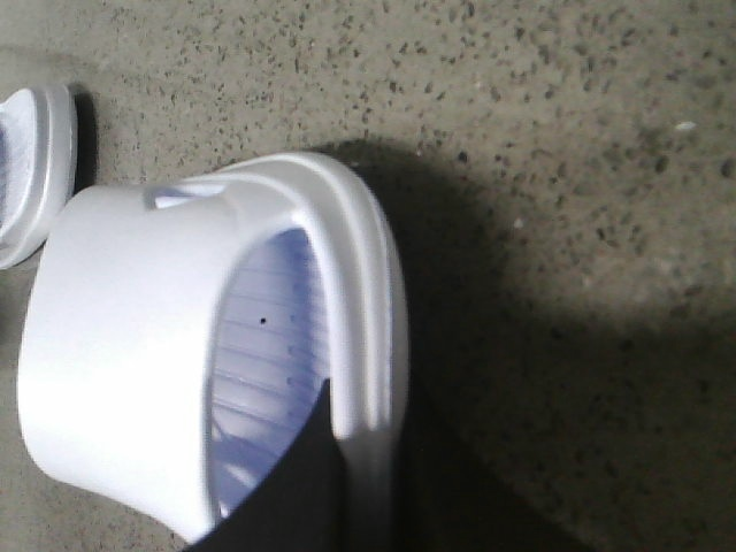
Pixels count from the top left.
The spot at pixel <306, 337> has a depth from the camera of 15.6 cm.
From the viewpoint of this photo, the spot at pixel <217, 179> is 14.1 cm away.
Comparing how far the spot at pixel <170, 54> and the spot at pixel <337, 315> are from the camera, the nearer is the spot at pixel <337, 315>.
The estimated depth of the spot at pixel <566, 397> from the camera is 11.5 cm.
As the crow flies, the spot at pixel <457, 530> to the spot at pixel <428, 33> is 11.7 cm.
